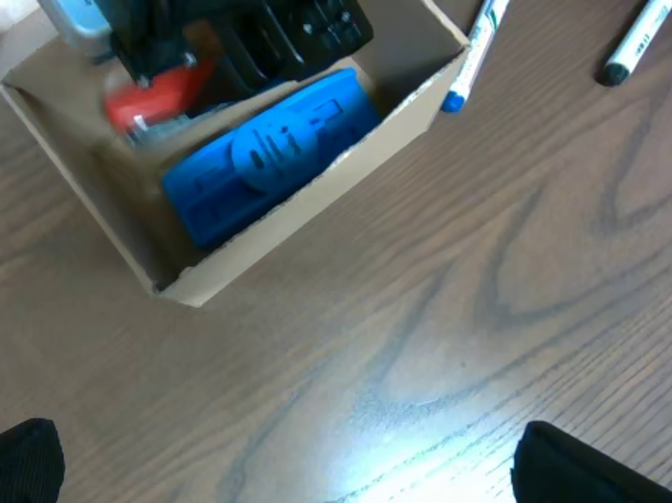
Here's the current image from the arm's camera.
Measured left/right from the fingertips, the black-capped white marker sits 22.8 cm to the right.
Moving straight along its axis, the tool tip reaches the level of the blue magnetic whiteboard duster at (x=264, y=159) after 23.1 cm.
The sideways correction needed to align the end effector with the blue magnetic whiteboard duster at (x=264, y=159) is 1.1 cm to the left.
In the wrist camera frame, the gripper points at the black-capped white marker by going up.
